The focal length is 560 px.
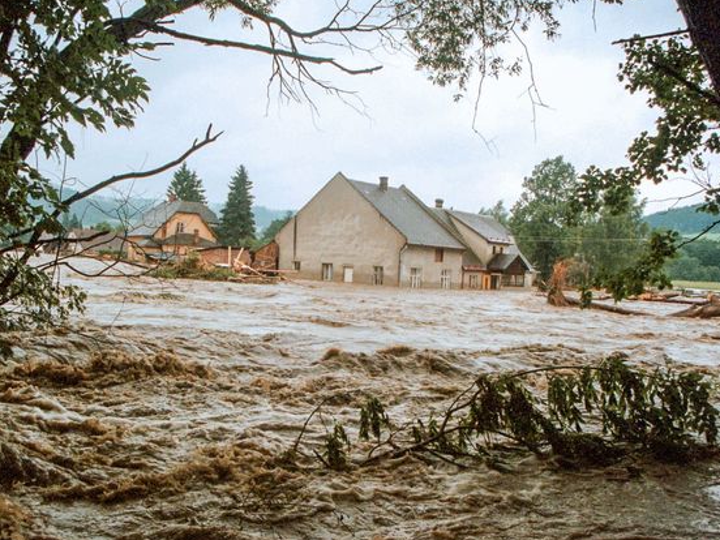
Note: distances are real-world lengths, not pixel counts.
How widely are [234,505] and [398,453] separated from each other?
49.9 inches

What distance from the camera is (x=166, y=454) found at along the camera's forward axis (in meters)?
3.63

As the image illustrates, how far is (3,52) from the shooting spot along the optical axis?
2268mm

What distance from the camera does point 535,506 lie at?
3109 mm

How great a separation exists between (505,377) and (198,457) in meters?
2.09

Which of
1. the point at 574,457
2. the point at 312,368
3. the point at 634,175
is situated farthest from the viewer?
the point at 312,368

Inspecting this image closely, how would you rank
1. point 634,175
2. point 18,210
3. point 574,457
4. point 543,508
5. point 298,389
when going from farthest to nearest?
point 298,389, point 634,175, point 574,457, point 543,508, point 18,210

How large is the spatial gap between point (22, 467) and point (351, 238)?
35.0m

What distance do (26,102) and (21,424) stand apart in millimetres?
2726

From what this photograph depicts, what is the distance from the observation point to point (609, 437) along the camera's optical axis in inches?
174

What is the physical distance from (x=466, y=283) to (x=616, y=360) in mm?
39236

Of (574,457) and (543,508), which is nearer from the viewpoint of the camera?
(543,508)

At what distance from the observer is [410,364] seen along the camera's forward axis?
7.38 meters

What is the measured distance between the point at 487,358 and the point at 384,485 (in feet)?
17.9

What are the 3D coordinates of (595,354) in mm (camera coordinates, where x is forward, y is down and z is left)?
(9907, 1503, -4199)

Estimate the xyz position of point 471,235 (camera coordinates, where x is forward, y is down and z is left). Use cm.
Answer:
(4486, -278, -900)

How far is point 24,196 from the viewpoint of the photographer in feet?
7.47

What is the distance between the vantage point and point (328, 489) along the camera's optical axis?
322 cm

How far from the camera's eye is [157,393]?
5.25 meters

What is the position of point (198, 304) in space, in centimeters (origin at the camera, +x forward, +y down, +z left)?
(1468, 92, 426)

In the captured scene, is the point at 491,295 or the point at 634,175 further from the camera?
the point at 491,295

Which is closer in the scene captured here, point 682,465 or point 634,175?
point 682,465

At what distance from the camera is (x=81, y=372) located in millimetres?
5565
